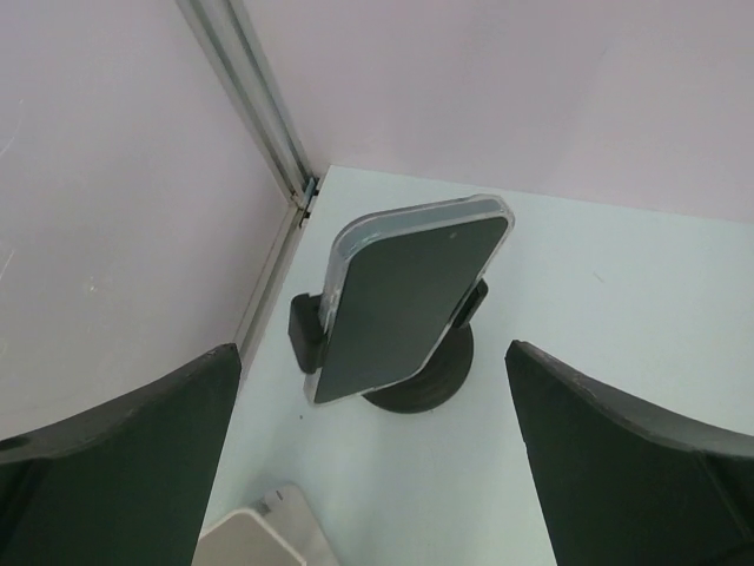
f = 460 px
> Measured only along the gripper's pointing direction, how far away from the fingertips is the round-based phone stand seen at (434, 384)? No need to be exact.
about 93 millimetres
> left or right for the round-based phone stand seen at (434, 384)
right
